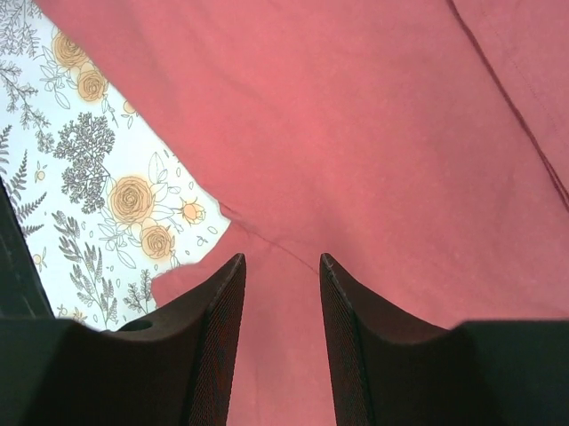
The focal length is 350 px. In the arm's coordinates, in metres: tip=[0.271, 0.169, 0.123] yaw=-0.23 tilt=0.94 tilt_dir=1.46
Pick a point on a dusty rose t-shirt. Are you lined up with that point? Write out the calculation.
Dusty rose t-shirt: at (384, 135)
Going straight down, the gripper lands at: (308, 252)
Gap right in the image ≈ 0.056 m
Gap up in the image ≈ 0.083 m
Image right, in the arm's axes = (cos(yaw), sin(yaw)) = (cos(-0.23), sin(-0.23)) = (0.974, -0.228)
Image up, in the arm's axes = (-sin(yaw), cos(yaw)) = (0.228, 0.974)
Move = gap right * image right + gap up * image up = 0.056 * (0.974, -0.228) + 0.083 * (0.228, 0.974) = (0.073, 0.068) m
Goal = tip + move = (0.271, 0.169) + (0.073, 0.068) = (0.344, 0.237) m
Length of the move = sqrt(0.073^2 + 0.068^2) = 0.100 m
Lined up (within 0.02 m)? 0.100 >= 0.02, so no
